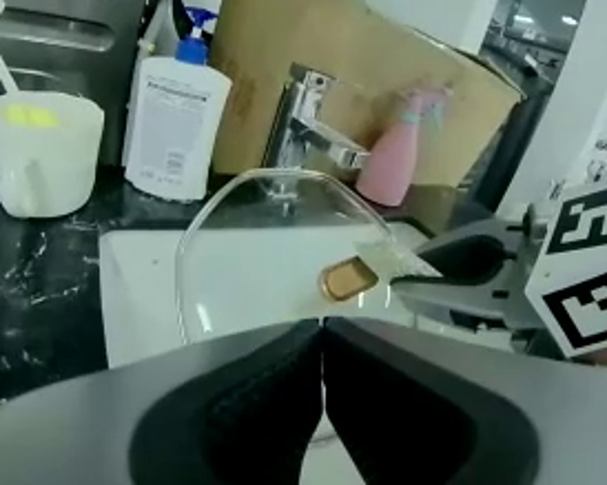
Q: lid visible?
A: yep
